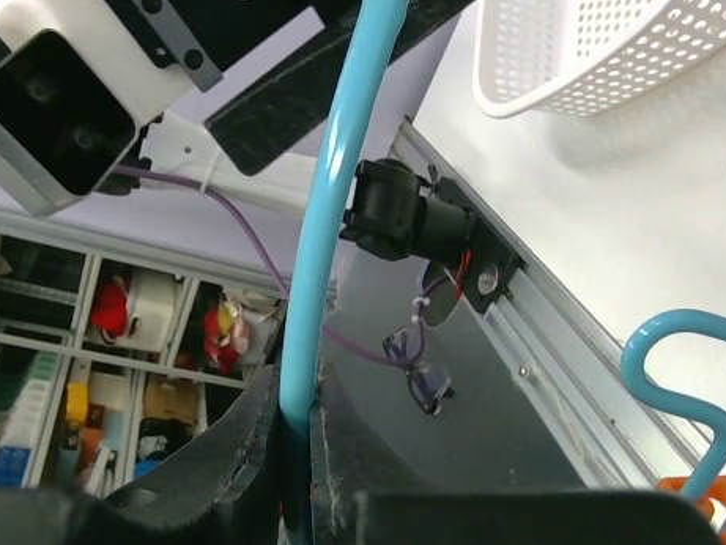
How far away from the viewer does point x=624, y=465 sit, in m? About 0.424 m.
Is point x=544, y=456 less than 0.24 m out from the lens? No.
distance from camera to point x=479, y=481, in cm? About 55.7 cm.
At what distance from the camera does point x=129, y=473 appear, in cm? About 227.1 cm.
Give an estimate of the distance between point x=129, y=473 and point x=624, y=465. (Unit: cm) About 221.9 cm.
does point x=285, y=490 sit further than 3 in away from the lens Yes.
